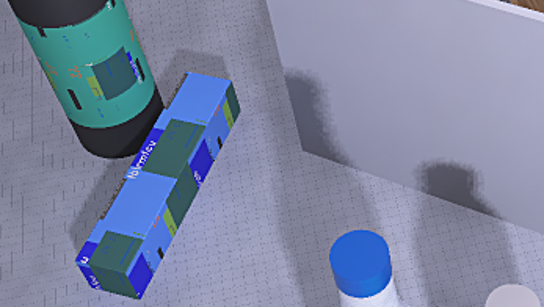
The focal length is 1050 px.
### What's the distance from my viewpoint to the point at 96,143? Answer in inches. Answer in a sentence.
It's about 34.8 inches away.

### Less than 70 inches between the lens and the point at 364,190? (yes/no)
yes

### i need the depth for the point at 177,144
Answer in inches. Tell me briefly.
Around 33.1 inches.

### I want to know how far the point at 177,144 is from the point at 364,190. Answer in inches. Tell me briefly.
approx 5.9 inches

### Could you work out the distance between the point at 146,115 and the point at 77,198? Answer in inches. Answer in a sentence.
They're about 3.4 inches apart.

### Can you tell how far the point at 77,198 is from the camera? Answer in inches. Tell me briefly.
Maybe 34.5 inches.

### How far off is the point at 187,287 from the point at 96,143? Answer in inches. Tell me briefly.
Approximately 6.2 inches.

